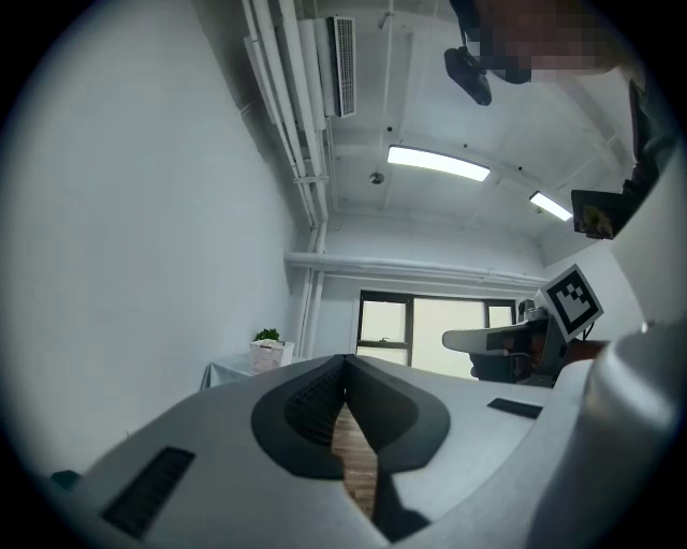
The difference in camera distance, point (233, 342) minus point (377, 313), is -151 cm.
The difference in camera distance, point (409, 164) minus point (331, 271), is -116 cm.
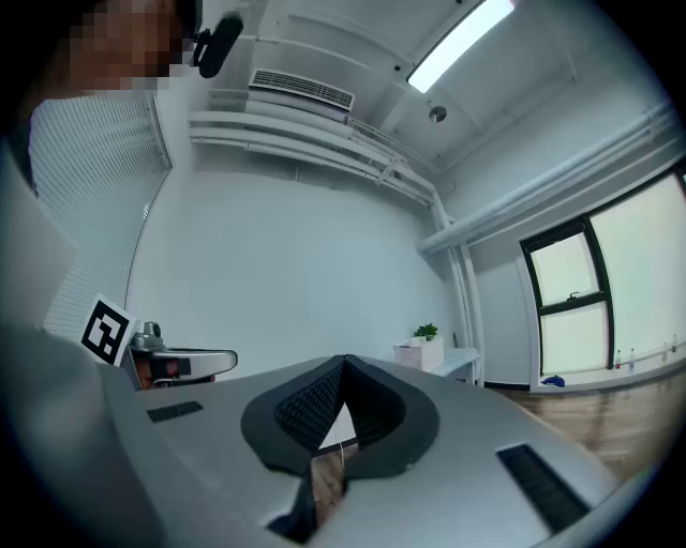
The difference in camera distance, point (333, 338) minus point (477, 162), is -22 cm.
